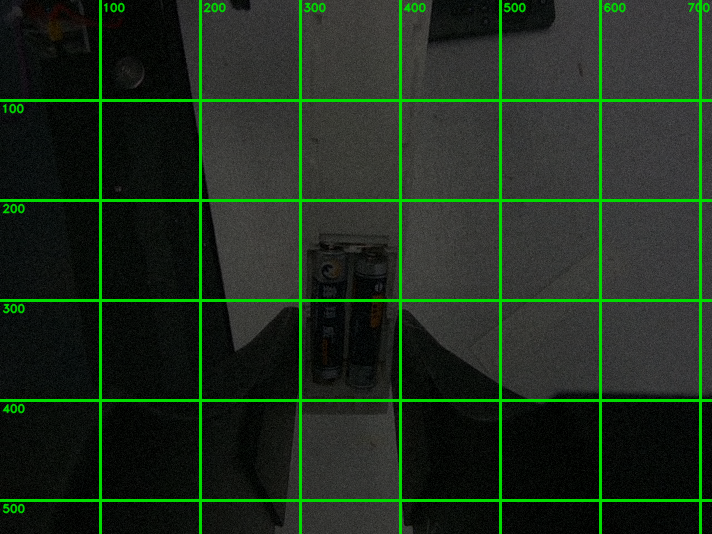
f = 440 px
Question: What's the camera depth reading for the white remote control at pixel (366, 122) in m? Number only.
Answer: 0.107

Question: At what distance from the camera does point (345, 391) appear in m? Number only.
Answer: 0.137

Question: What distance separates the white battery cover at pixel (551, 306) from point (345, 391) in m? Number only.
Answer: 0.293

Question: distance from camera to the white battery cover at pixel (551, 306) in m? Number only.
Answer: 0.373

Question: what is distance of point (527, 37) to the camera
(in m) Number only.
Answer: 0.383

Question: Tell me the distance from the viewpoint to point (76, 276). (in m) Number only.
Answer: 0.400

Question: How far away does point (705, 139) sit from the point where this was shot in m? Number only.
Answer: 0.370

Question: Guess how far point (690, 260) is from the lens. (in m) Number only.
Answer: 0.368

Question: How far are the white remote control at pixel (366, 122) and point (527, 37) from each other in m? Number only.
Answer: 0.356

